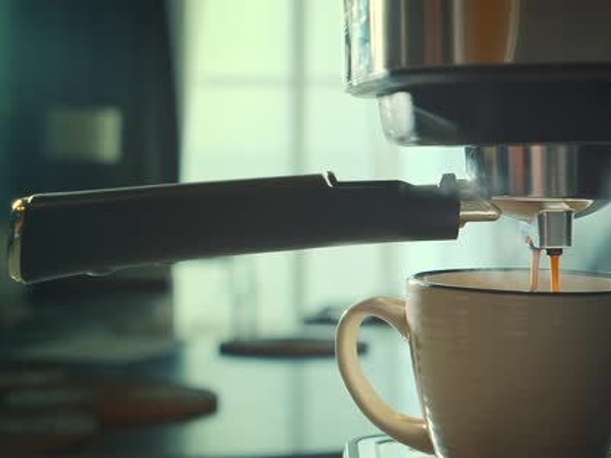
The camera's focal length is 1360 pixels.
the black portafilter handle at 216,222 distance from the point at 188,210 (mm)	10
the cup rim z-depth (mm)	456
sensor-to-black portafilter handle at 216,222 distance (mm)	444
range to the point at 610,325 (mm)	463
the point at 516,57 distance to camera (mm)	411
